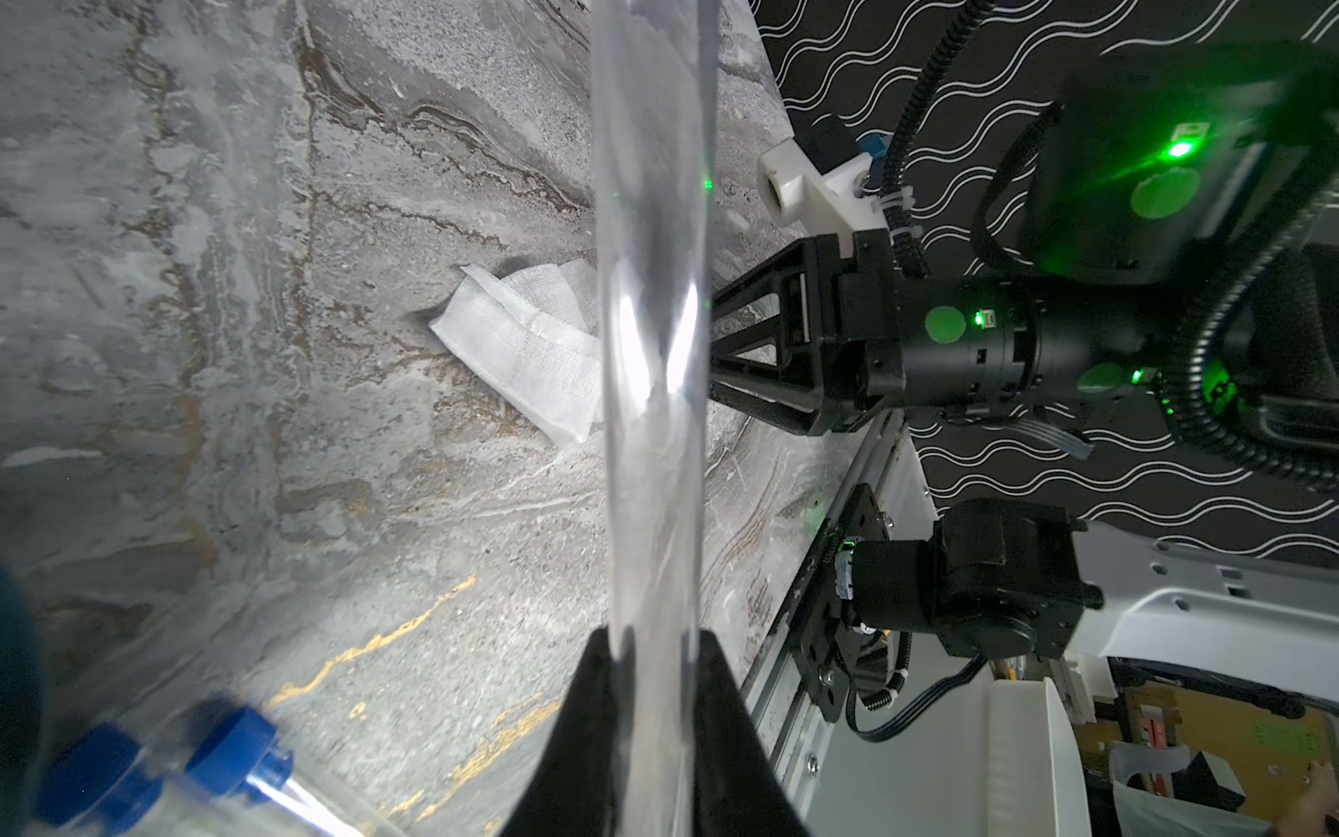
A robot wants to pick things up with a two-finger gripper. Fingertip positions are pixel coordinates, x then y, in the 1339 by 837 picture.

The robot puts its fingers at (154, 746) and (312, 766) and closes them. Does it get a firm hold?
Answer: No

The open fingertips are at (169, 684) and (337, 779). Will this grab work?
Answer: Yes

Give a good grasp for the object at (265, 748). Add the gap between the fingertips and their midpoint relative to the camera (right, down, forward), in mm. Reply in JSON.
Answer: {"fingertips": [[213, 830], [266, 674]], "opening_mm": 32, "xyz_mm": [-109, 86, 122]}

